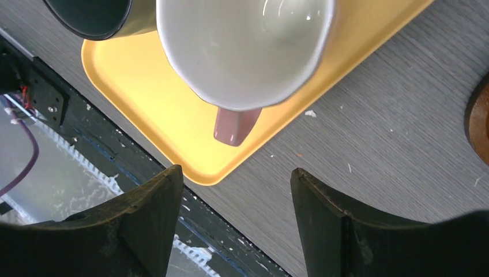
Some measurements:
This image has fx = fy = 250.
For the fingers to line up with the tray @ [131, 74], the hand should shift 12.4 centimetres left.
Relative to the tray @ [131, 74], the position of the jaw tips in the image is lower.
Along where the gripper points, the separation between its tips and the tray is 16.3 centimetres.
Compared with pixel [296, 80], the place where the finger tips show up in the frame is lower.
